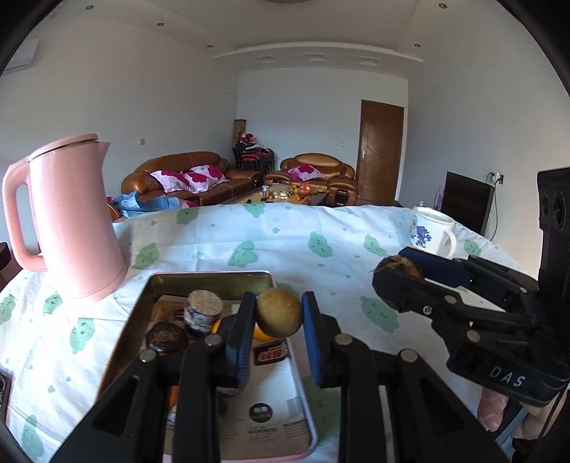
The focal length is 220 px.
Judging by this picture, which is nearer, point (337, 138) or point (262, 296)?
point (262, 296)

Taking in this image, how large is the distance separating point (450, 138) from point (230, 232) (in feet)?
8.948

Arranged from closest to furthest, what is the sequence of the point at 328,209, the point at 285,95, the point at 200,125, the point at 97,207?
1. the point at 97,207
2. the point at 328,209
3. the point at 200,125
4. the point at 285,95

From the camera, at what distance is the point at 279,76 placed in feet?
11.481

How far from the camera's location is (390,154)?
11.817 feet

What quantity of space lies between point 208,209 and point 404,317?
38.1 cm

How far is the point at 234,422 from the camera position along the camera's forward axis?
0.126m

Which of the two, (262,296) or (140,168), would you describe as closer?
(262,296)

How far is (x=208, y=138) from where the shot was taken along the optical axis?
11.250ft

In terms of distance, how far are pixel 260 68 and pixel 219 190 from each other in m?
3.160

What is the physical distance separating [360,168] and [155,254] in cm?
425.1

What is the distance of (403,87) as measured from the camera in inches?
114.63

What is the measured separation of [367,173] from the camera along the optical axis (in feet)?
12.729

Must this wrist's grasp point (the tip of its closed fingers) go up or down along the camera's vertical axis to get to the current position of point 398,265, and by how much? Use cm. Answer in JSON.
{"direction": "up", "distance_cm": 2.1}

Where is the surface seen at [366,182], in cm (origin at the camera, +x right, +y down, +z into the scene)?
(172.4, -120.5, 395.4)

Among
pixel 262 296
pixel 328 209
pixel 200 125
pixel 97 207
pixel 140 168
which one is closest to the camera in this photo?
pixel 262 296

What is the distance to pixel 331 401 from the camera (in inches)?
5.75

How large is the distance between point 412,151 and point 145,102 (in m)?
4.276

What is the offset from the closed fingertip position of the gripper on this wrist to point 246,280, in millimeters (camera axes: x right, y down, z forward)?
(-38, 8, 119)

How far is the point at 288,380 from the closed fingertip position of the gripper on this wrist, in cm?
9.3

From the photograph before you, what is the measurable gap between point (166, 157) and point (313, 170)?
2.269 metres

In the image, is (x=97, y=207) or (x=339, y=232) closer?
(x=97, y=207)

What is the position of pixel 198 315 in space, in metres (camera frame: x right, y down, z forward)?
(-0.076, 0.068, 0.190)

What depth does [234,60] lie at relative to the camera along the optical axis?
3036 mm

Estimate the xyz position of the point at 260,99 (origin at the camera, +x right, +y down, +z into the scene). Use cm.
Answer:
(-37.4, -300.1, 380.8)

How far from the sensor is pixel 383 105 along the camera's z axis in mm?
3237

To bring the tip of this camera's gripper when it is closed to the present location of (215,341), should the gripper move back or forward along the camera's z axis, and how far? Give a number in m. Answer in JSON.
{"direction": "back", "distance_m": 0.054}
